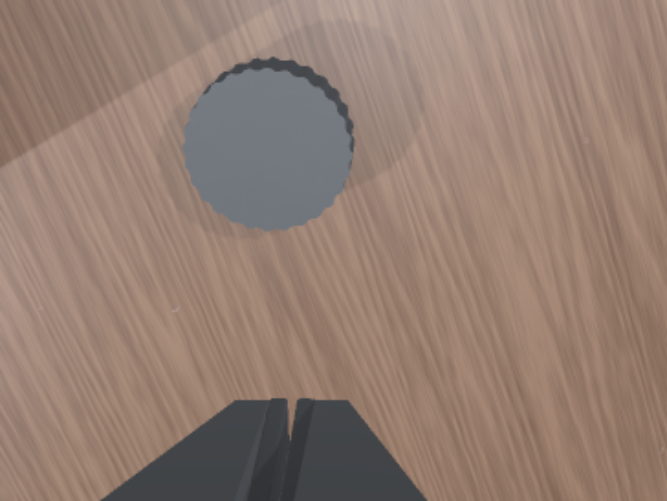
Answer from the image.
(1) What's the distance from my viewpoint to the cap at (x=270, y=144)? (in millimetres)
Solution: approx. 341mm
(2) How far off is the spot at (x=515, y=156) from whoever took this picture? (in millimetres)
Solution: approx. 355mm
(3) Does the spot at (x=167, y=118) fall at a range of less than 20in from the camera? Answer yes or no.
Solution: yes
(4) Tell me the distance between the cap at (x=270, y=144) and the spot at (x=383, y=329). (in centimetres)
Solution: approx. 9.2cm
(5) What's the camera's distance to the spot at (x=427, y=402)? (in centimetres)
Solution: approx. 39.8cm
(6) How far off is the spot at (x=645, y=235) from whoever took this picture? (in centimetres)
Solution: approx. 36.4cm
